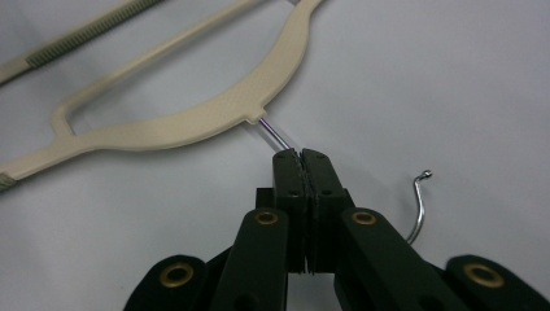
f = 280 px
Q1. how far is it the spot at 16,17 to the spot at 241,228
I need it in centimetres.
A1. 24.1 cm

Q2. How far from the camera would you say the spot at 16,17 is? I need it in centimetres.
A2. 19.4 cm

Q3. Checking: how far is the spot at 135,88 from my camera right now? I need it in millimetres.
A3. 153 mm

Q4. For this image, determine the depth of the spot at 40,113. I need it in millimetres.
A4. 151 mm

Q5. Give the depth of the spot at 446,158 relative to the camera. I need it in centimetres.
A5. 11.9 cm

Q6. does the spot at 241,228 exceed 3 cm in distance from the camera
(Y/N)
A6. Y

